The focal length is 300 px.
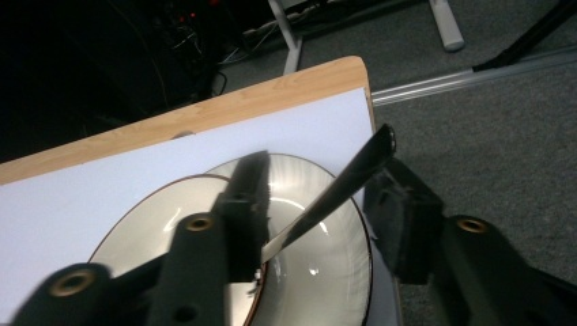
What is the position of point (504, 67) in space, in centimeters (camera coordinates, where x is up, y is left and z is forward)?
(33.8, -76.5, 103.8)

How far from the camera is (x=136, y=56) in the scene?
140.8 cm

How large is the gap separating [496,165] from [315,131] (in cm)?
79.5

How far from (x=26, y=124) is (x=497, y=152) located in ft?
5.885

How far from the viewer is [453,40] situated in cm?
117.4

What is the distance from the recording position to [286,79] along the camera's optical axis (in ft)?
1.269

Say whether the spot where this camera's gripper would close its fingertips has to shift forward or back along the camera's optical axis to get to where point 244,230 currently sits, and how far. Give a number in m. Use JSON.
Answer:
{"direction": "back", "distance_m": 0.037}

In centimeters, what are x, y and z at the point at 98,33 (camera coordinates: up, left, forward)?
(57.2, 83.6, 129.6)

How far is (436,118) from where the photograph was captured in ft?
3.313

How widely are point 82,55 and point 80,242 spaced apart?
1.346 meters

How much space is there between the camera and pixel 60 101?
1375mm

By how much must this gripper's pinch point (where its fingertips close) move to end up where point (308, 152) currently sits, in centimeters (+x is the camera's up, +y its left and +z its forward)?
(1.5, -0.9, 14.5)

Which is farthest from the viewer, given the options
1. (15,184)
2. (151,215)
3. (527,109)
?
(527,109)

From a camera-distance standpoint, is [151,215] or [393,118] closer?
[151,215]

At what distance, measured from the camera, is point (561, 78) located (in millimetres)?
928

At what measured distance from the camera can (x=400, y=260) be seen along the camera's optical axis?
0.243 ft

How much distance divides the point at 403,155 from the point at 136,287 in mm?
1001

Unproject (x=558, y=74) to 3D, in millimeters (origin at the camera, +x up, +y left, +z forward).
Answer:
(284, -865, 940)

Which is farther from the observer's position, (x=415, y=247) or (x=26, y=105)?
(x=26, y=105)

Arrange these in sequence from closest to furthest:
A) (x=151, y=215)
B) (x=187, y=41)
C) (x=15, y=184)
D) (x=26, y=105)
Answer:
(x=151, y=215) → (x=15, y=184) → (x=26, y=105) → (x=187, y=41)

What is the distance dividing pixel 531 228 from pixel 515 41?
76.7cm

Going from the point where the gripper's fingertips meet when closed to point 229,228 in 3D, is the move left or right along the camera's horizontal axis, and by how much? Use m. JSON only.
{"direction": "left", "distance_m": 0.024}

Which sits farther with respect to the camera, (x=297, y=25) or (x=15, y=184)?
(x=297, y=25)

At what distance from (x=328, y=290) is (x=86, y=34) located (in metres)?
1.573

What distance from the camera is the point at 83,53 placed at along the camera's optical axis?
1.307 metres

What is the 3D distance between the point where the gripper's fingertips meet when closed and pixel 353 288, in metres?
0.071

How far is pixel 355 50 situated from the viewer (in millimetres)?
1459
